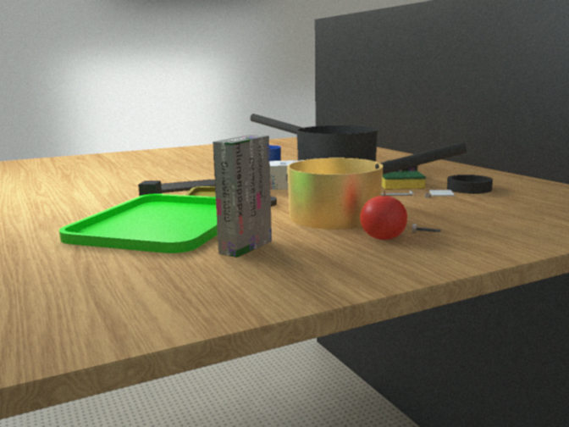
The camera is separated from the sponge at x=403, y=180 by 124.7 centimetres.
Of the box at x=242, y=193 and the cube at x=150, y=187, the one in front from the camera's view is the box.
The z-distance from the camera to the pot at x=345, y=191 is 94.0 centimetres.
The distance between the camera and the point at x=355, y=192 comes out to 94.5 centimetres.
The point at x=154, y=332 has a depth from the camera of 59.8 centimetres.
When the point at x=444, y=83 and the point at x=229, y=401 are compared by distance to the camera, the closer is the point at x=444, y=83.
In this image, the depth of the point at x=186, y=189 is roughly 128.0 centimetres.
